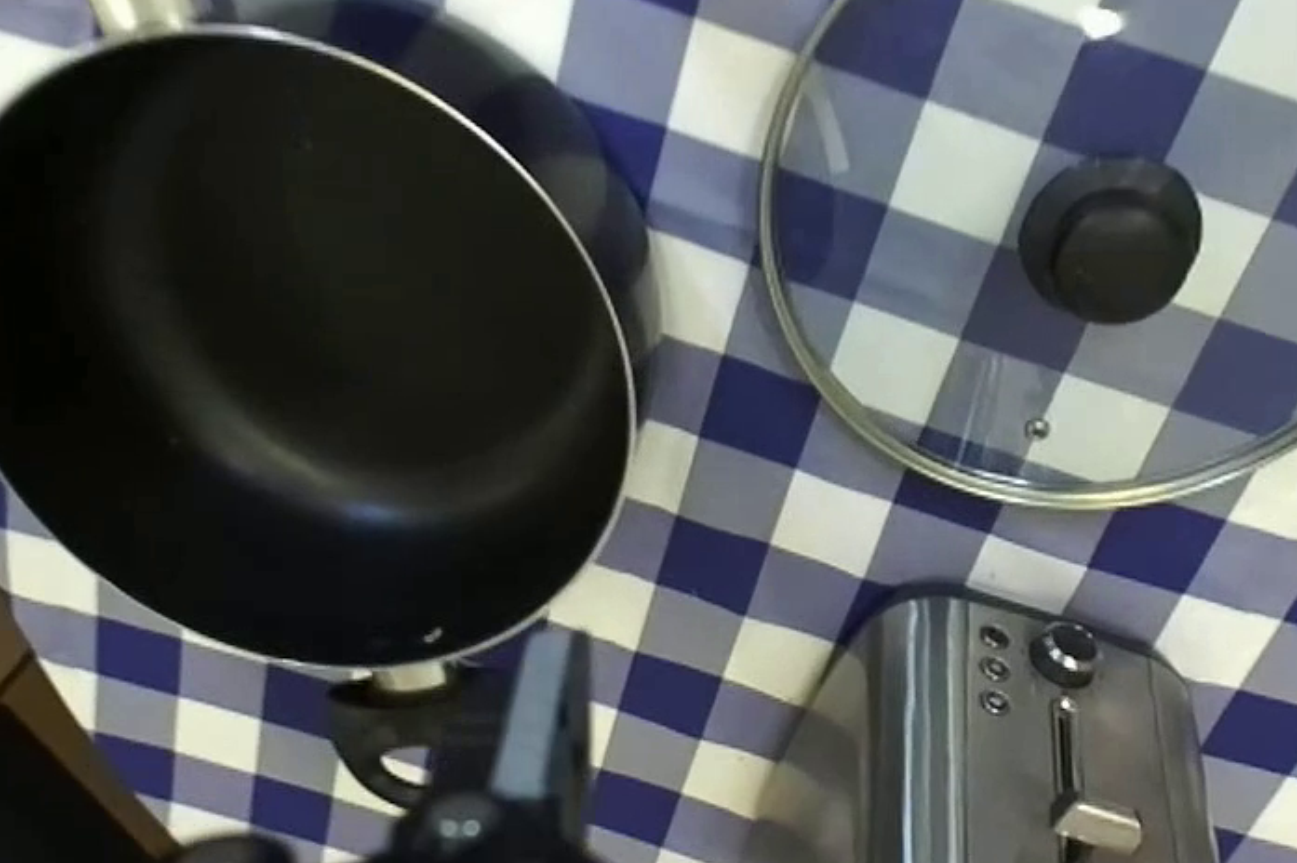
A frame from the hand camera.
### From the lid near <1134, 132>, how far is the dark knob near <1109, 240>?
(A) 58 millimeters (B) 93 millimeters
A

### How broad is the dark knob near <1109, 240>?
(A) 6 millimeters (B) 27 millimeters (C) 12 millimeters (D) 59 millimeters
D

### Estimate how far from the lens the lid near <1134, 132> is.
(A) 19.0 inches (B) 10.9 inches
A

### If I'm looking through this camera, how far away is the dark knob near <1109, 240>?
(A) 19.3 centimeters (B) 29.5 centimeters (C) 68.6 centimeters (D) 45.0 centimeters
D

